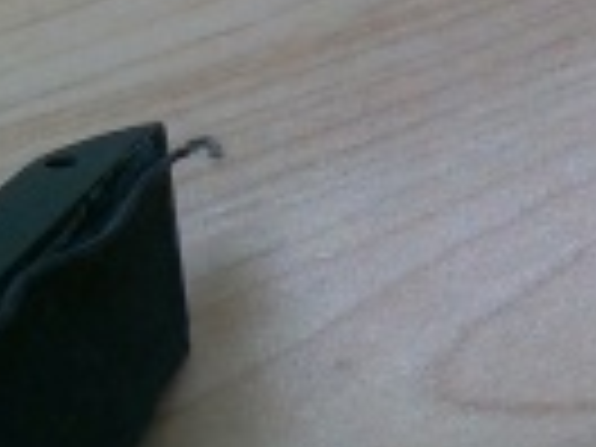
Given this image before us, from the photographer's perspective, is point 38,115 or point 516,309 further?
point 38,115

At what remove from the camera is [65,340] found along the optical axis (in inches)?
2.98

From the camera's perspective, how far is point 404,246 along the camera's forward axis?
0.106 metres

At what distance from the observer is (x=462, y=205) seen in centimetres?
10.6

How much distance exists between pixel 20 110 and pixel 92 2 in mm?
16

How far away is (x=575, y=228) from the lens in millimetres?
102

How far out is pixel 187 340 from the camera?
0.105m

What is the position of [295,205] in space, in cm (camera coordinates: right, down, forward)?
(0.0, -0.2, 11.0)

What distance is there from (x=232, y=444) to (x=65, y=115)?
0.044 metres

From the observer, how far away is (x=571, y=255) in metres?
0.101

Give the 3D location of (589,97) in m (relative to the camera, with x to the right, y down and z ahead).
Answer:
(0.033, -0.014, 0.108)

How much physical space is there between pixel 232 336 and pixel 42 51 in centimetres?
4.4

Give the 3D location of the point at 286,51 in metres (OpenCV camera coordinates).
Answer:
(-0.001, -0.020, 0.118)

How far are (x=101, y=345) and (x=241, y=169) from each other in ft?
0.121

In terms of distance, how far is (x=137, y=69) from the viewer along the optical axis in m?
0.121

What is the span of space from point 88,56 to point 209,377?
43mm

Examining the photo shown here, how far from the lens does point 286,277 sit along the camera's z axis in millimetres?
107

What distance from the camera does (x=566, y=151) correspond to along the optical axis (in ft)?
0.347

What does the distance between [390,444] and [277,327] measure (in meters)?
0.017
